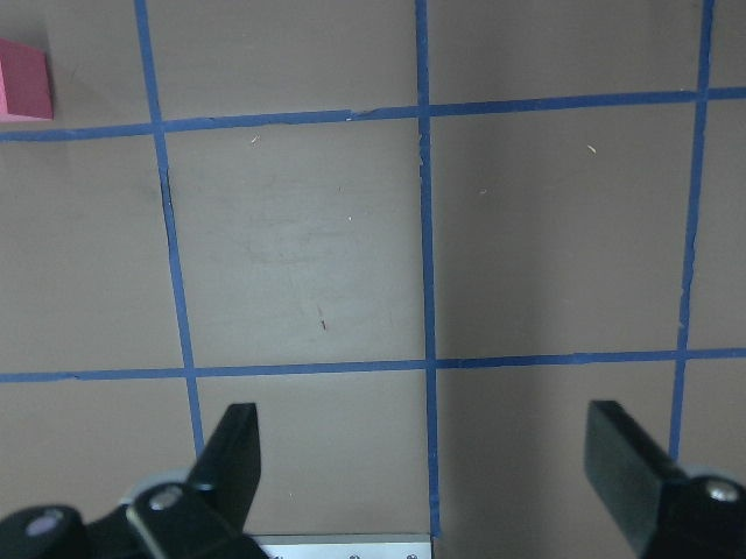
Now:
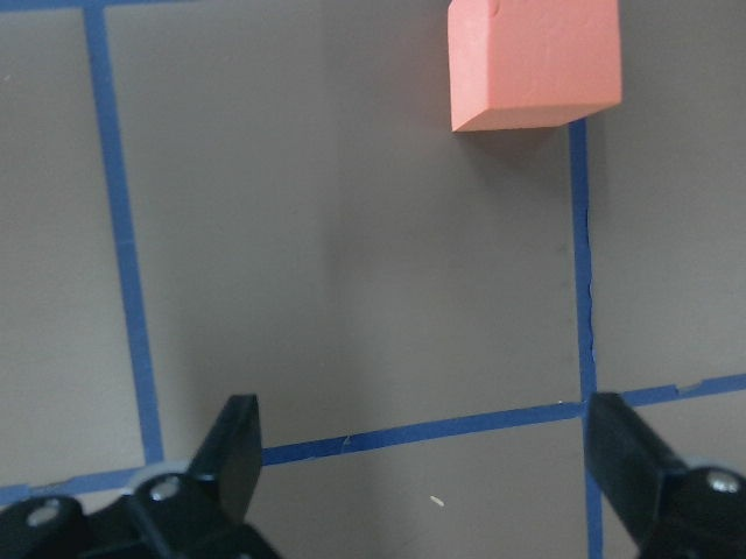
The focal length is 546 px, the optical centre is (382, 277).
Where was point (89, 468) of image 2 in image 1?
[382, 107]
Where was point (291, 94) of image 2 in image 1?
out of view
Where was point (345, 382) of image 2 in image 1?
[540, 65]
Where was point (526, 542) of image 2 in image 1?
[645, 189]
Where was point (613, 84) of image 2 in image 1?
out of view
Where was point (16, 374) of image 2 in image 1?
[347, 43]
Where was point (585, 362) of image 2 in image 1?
[702, 65]
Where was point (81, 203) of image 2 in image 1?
out of view
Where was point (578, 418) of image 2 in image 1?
[692, 106]
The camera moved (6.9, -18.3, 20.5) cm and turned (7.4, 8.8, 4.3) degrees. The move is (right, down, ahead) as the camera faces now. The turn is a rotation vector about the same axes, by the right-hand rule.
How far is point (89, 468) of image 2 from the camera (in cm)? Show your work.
Same point in image 1: (382, 107)
Lens distortion: small
Corrected for the turn = (382, 107) rotated by (-7.4, -8.8, -4.3) degrees = (289, 184)
Disparity in y = 184 - 468 = -284 px
Pixels from centre = 184 - 277 = -93 px
Depth = (focal length * move down - pixels from centre * move ahead) / disparity = (546 * (-18.3) - (-93) * 20.5) / (-284) = (-9991.8 - (-1906.5)) / (-284) = -8085.3 / (-284) = 28.5 cm
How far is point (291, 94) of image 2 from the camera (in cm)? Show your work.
Same point in image 1: out of view, so can't triangulate
Estimated depth ~ 27.7 cm
